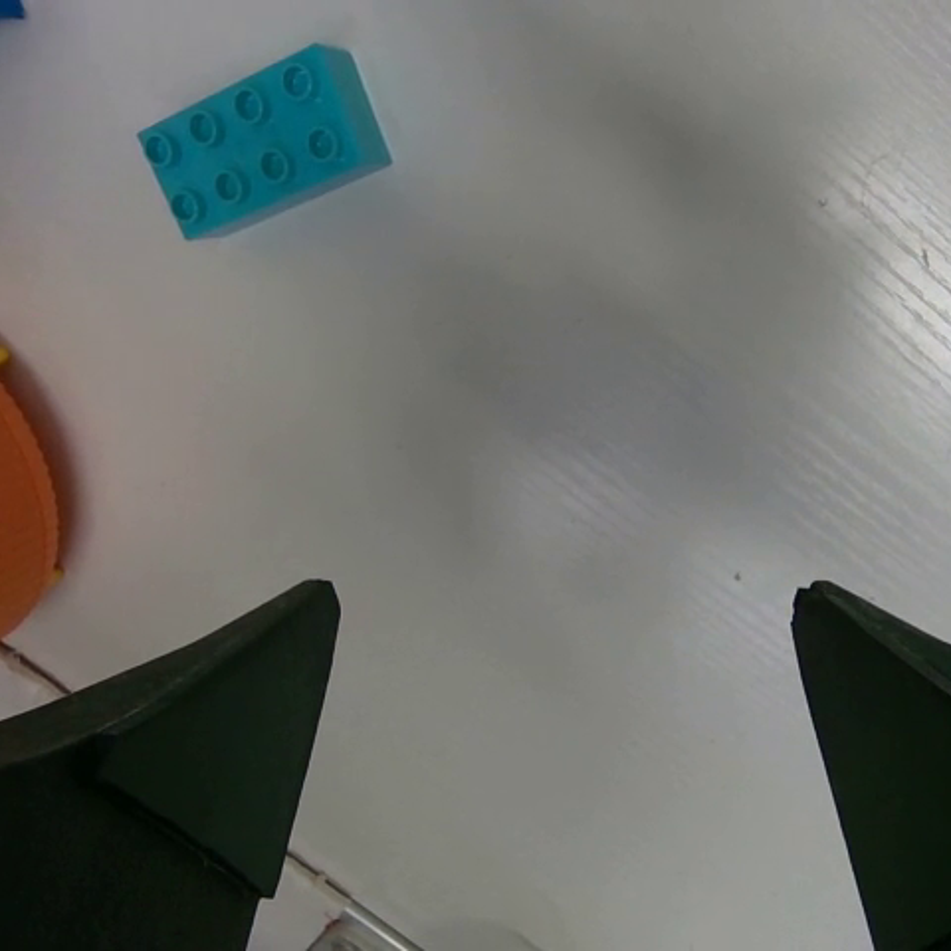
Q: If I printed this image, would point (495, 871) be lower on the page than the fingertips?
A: yes
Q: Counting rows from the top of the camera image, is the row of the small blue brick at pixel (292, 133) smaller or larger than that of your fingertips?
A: smaller
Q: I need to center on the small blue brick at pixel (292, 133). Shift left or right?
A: left
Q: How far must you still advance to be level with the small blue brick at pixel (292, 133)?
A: 12.9cm
